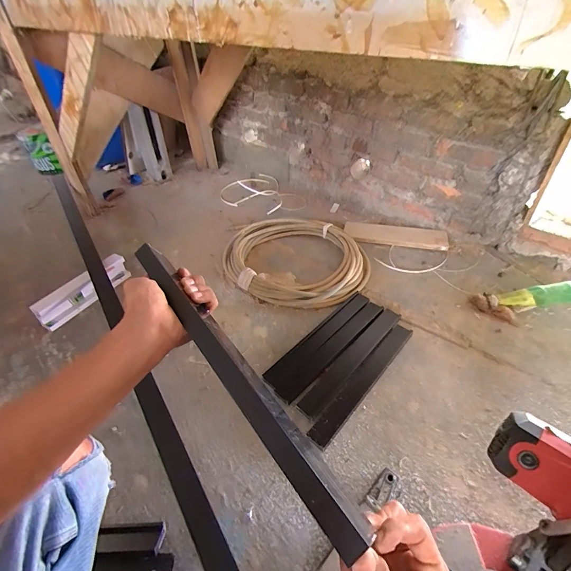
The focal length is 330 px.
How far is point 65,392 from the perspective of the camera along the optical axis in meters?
0.30

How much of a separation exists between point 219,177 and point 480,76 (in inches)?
42.47

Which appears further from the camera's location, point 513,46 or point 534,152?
point 534,152

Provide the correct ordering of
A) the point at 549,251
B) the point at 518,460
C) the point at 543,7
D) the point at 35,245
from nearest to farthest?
1. the point at 543,7
2. the point at 518,460
3. the point at 549,251
4. the point at 35,245

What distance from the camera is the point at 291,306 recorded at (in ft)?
3.08

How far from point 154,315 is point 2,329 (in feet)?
2.83

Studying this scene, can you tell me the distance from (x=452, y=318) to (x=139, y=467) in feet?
2.68

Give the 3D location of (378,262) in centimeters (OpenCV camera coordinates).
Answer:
(30.4, -7.5, 107.1)

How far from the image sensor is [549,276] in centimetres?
101.4

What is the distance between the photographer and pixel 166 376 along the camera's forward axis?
0.78 meters

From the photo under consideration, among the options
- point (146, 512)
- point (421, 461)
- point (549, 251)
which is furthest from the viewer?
point (549, 251)

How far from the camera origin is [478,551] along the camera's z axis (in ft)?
1.54

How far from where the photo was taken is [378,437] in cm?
66.4

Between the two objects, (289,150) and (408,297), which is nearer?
(408,297)

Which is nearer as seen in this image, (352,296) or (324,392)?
(324,392)

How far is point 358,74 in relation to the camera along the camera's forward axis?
1.07 metres

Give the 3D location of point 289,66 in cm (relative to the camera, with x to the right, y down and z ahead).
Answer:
(1.6, -79.0, 118.4)

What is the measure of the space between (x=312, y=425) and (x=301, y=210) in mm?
891

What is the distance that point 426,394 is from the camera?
2.416 ft

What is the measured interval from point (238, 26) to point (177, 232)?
2.907ft

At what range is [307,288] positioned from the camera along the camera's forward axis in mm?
947

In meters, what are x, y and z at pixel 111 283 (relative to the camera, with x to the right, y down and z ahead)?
(-0.531, -0.007, 1.005)

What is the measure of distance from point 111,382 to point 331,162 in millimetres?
1229
